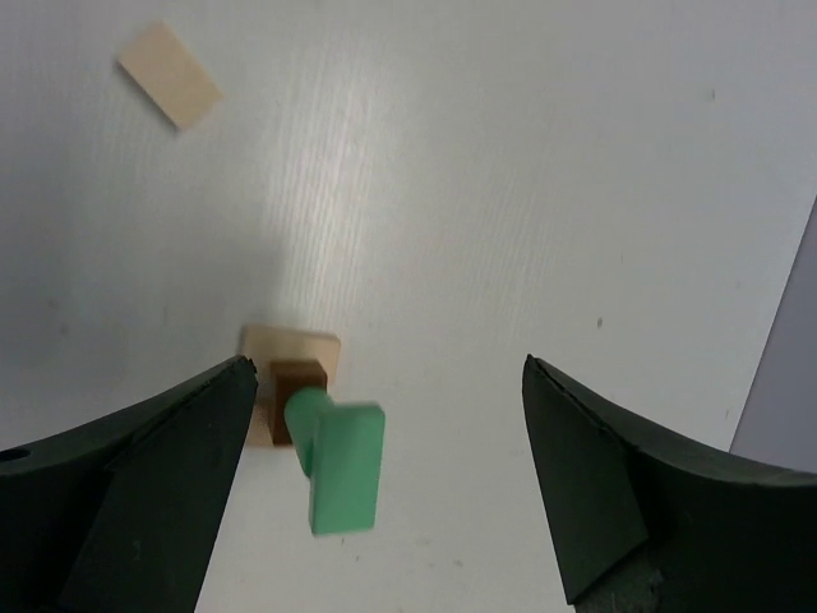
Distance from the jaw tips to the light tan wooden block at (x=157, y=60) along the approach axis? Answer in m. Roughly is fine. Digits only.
0.17

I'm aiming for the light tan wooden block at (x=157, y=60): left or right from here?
left

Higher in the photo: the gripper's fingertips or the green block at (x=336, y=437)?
the gripper's fingertips

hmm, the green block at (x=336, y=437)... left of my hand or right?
left

